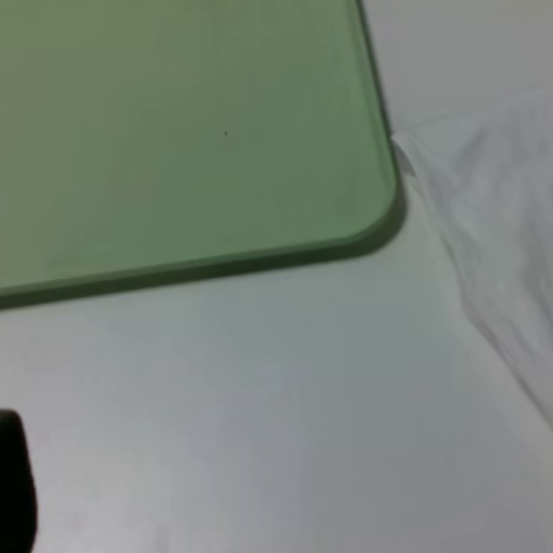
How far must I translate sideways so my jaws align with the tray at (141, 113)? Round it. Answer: Something like 11 centimetres to the left.
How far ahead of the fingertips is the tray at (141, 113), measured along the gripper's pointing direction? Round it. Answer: The tray at (141, 113) is 34 centimetres ahead.
